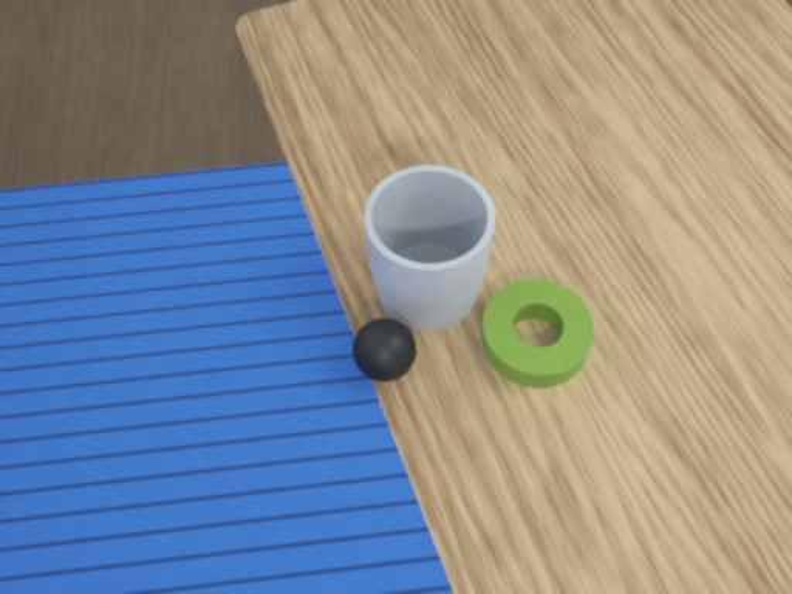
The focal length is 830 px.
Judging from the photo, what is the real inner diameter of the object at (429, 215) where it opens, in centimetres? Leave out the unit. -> 6.9
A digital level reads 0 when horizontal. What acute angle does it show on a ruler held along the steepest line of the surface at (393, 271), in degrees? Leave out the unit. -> 89
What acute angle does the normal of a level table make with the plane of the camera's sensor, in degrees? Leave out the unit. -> 58
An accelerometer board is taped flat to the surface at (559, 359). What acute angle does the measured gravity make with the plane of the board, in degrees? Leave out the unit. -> 90
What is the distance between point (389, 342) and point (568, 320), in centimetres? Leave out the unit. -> 11.7
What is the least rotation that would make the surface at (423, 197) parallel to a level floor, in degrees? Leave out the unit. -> 88
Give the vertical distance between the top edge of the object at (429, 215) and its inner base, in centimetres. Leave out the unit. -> 7.1
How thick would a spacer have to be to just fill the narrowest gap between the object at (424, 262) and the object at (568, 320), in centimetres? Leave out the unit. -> 0.9
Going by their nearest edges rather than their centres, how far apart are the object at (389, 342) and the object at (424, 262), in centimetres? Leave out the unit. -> 0.9
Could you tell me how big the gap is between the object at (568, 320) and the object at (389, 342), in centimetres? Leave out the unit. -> 4.4
